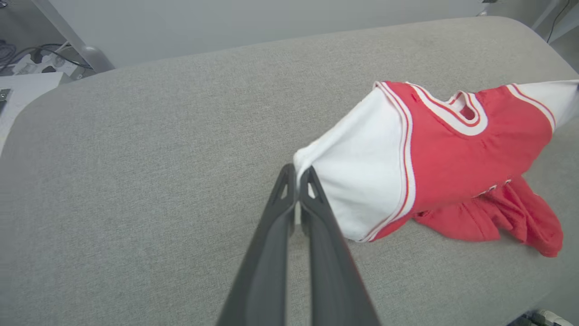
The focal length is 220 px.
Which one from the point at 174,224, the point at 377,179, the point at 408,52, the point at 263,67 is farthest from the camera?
the point at 408,52

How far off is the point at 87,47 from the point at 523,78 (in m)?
0.94

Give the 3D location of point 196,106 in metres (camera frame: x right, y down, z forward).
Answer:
(-0.132, -0.068, 0.309)

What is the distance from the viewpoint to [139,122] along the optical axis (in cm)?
29.4

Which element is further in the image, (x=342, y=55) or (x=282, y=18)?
(x=282, y=18)

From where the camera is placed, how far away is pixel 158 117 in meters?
0.30

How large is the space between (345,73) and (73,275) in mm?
433

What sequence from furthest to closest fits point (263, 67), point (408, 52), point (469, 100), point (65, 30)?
point (65, 30) → point (408, 52) → point (263, 67) → point (469, 100)

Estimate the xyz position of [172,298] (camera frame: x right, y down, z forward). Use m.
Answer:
(-0.119, 0.145, 0.217)

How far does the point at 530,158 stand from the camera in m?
0.27

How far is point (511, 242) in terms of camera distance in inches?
10.85

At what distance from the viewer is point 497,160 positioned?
247 mm

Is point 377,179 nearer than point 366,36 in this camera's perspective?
Yes

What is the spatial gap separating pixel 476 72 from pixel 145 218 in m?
0.56

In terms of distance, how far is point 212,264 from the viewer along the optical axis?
0.758 ft

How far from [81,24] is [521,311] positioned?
2.979 feet

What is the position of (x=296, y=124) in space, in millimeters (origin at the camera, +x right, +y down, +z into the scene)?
(9, -42, 305)

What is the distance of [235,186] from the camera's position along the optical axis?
26.4 centimetres

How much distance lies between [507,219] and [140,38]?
2.514 feet

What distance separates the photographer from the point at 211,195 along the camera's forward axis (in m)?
0.26

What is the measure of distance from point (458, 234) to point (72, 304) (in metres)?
0.43

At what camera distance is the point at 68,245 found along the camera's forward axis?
0.23 meters
